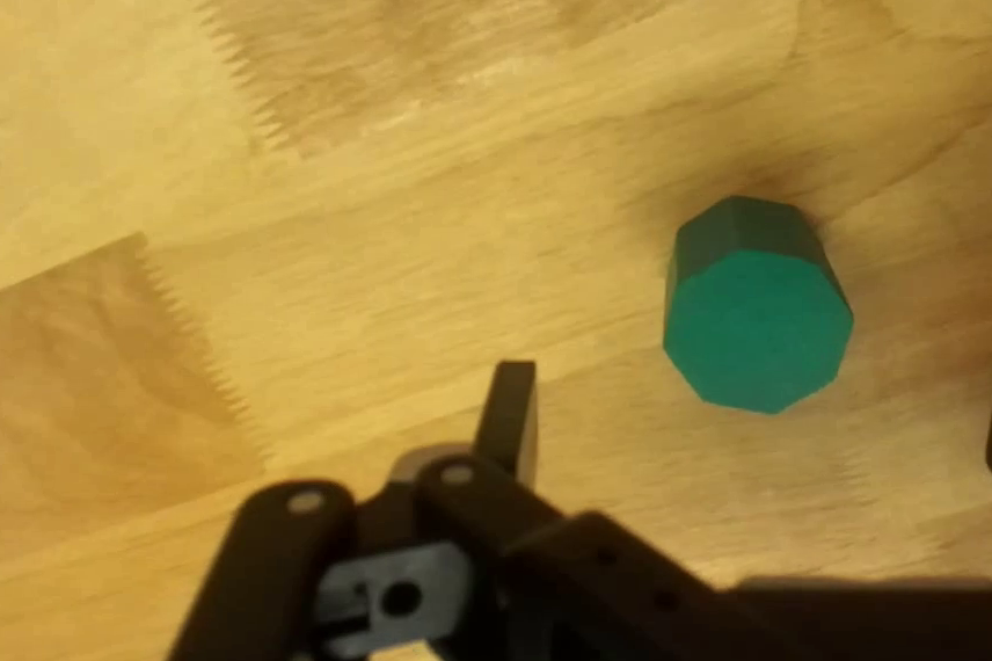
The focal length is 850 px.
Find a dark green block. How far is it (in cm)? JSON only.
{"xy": [760, 320], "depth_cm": 18.0}
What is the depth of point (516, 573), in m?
0.093
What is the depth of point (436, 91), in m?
0.206
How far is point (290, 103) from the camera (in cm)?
21.0
